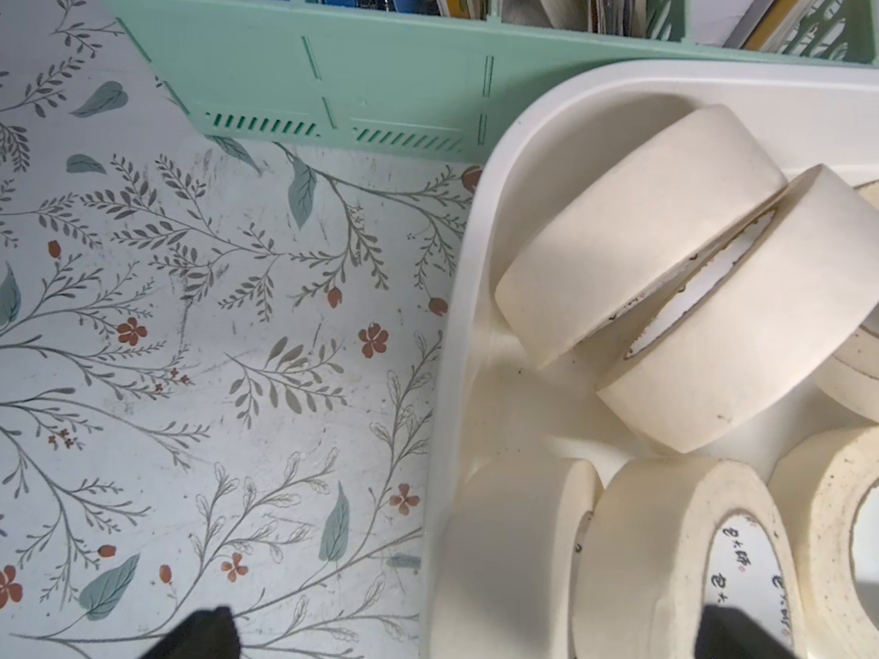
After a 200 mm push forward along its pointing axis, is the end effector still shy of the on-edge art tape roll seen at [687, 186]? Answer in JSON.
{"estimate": false}
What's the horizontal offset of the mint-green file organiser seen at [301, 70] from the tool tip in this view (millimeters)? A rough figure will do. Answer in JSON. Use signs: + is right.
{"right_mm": -73}
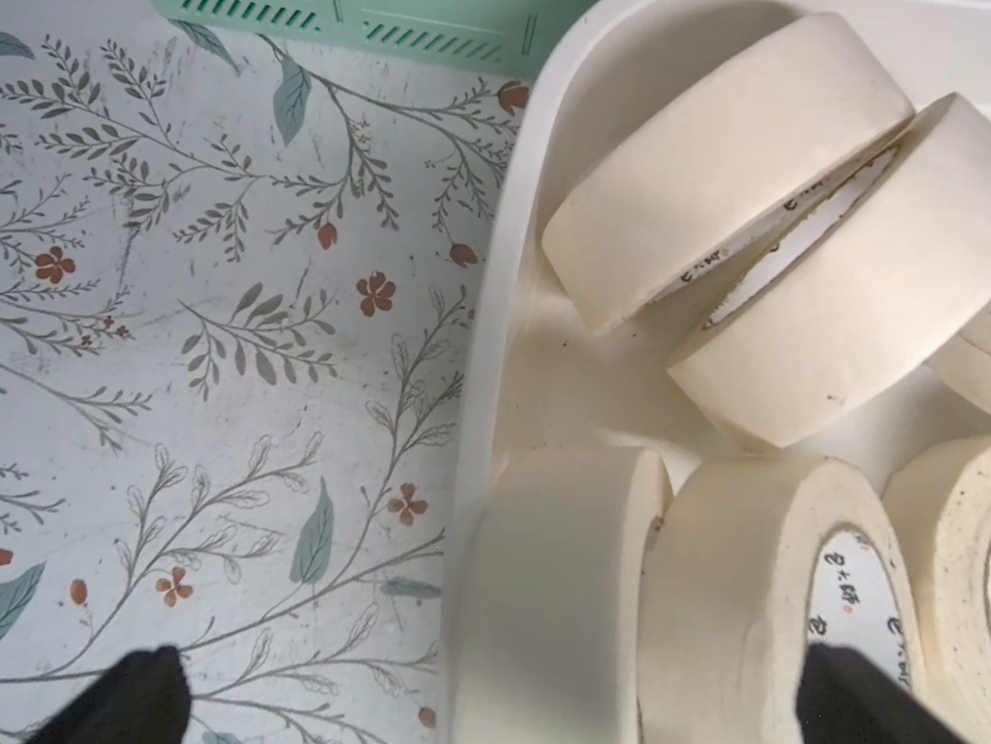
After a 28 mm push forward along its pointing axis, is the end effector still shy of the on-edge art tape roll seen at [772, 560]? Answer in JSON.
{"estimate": true}
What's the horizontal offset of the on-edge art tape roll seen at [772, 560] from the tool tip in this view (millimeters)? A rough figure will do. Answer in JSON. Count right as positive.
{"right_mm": 72}
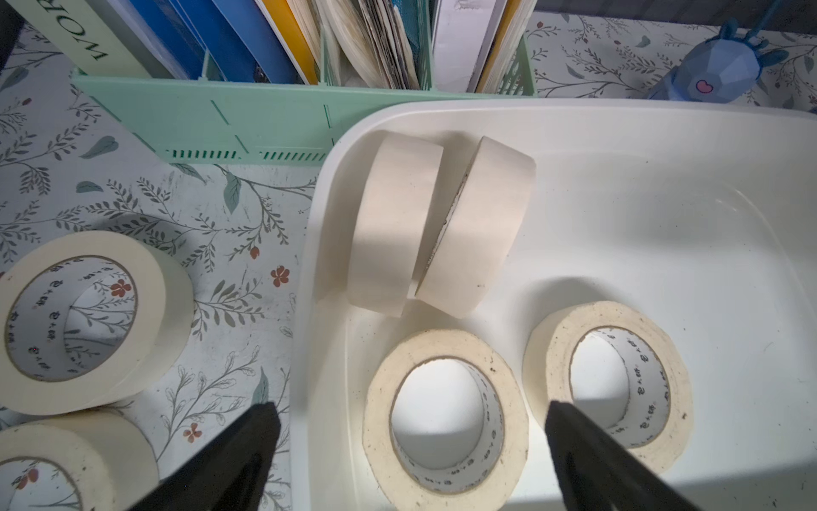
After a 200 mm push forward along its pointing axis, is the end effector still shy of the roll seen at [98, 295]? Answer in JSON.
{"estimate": false}
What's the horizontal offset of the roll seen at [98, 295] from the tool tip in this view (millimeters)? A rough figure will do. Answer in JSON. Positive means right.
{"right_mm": -255}
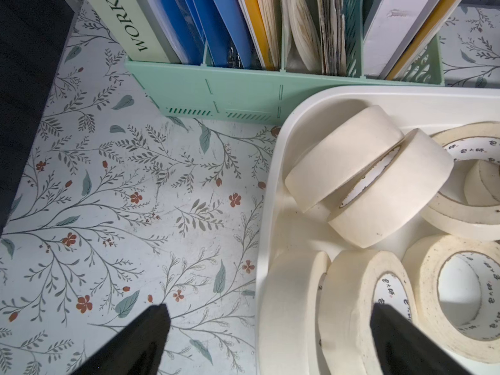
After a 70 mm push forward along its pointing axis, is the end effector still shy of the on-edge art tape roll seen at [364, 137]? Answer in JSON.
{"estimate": true}
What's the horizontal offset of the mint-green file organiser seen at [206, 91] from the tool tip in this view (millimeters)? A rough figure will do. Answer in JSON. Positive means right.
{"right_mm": -69}
